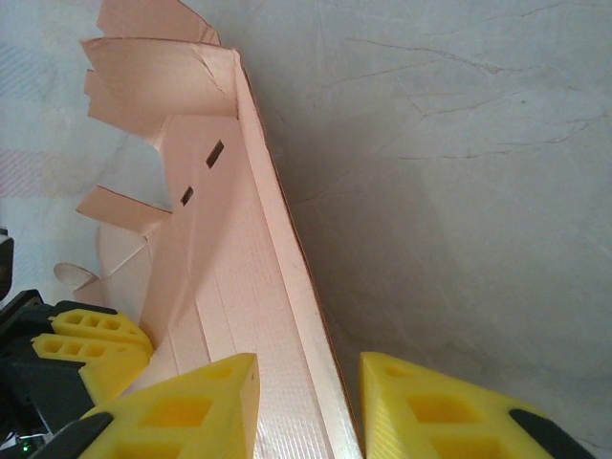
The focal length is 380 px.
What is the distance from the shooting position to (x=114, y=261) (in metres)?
0.295

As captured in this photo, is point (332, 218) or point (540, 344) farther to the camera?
point (332, 218)

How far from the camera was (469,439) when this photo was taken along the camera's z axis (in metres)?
0.057

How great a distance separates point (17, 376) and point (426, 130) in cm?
25.1

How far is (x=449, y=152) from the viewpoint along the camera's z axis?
112 millimetres

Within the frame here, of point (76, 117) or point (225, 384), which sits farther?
point (76, 117)

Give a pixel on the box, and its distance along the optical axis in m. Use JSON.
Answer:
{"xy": [240, 249], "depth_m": 0.169}

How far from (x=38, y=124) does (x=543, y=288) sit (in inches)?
20.10

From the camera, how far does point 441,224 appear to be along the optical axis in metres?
0.115

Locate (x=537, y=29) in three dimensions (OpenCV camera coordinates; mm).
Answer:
(60, -51, 94)

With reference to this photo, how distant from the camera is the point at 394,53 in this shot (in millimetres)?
122

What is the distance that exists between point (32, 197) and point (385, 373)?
536 mm

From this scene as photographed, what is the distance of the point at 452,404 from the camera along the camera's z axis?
0.070 metres

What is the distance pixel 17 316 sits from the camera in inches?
9.48

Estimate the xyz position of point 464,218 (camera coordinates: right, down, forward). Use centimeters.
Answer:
(4.8, -0.4, 11.0)

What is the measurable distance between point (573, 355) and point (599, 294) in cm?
1.7

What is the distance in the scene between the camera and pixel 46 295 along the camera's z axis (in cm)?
45.3

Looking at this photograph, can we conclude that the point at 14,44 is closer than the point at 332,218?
No
